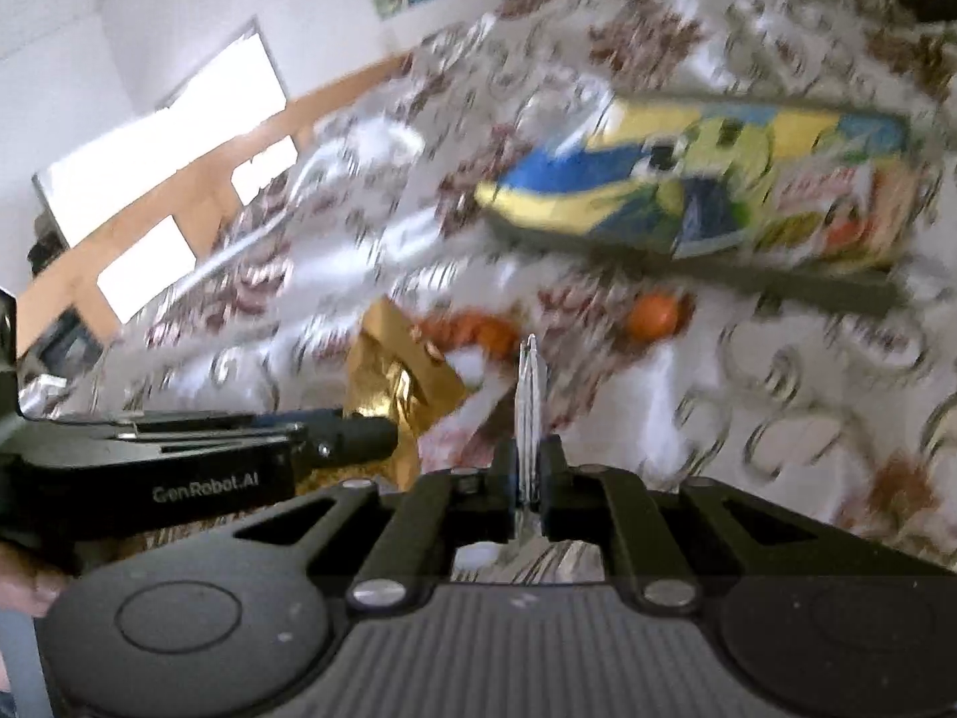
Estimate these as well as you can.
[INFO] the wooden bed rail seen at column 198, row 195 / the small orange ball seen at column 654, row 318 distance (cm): 63.5
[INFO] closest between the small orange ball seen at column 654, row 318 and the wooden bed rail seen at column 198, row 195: small orange ball
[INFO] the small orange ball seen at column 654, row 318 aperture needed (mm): 35
